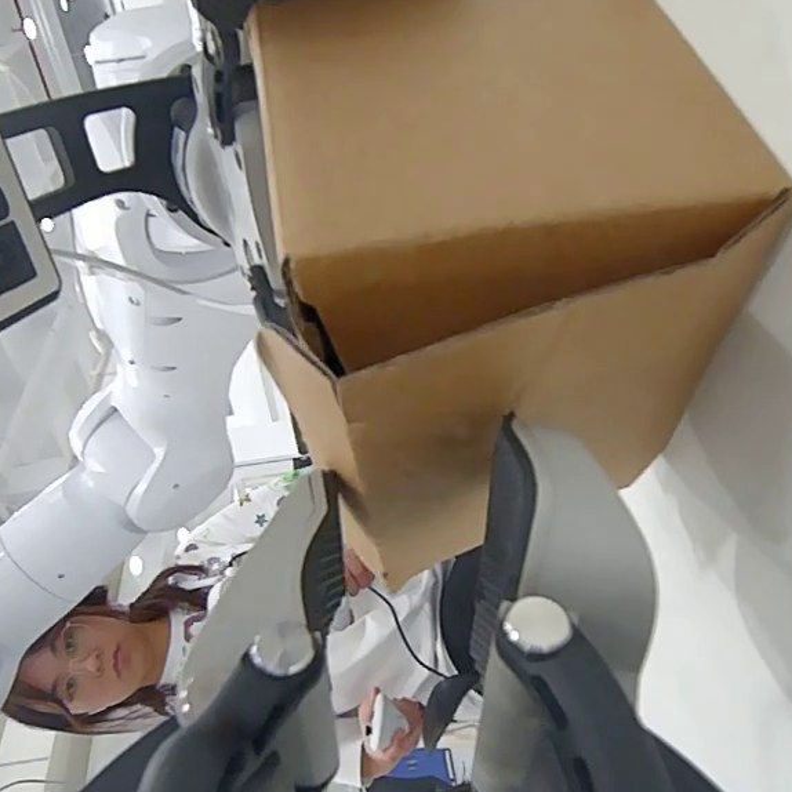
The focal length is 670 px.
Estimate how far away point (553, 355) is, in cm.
11.0
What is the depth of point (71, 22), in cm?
579.1
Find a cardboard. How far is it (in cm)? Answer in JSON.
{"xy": [523, 203], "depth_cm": 10.3}
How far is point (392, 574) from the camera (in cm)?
15.5
